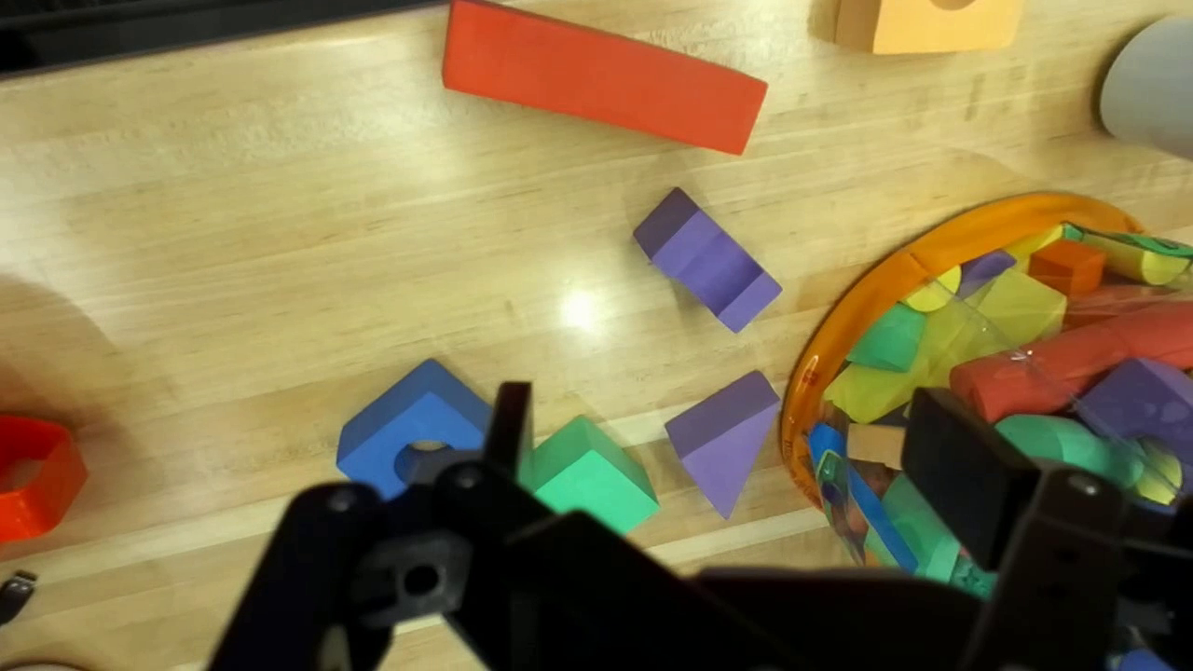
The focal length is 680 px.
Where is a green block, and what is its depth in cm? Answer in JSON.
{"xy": [595, 480], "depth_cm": 42.7}
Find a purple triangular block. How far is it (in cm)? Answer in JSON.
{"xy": [723, 438], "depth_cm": 43.6}
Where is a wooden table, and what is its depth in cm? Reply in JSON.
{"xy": [232, 213], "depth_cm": 34.1}
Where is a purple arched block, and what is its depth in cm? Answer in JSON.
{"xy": [708, 262], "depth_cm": 38.6}
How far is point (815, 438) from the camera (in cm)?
45.8
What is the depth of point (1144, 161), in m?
0.438
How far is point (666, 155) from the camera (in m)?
0.373
